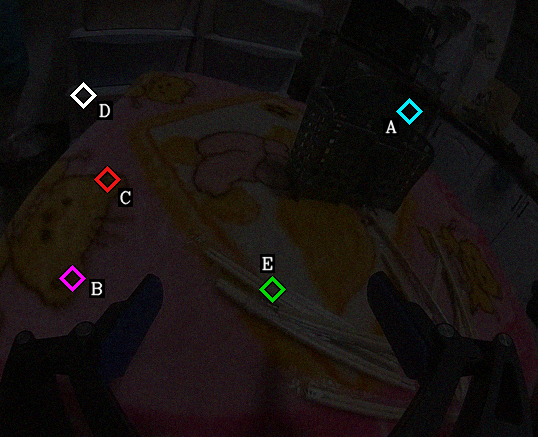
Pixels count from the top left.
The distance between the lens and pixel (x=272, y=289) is 7.6 inches.
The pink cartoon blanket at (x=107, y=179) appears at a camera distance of 8.8 inches.
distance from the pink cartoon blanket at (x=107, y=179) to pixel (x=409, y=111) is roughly 75.1 inches
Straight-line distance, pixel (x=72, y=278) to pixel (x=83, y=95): 22.7 inches.
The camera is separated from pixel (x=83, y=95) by 17.7 inches.
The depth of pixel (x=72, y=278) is 5.6 inches.
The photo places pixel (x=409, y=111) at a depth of 59.2 inches.
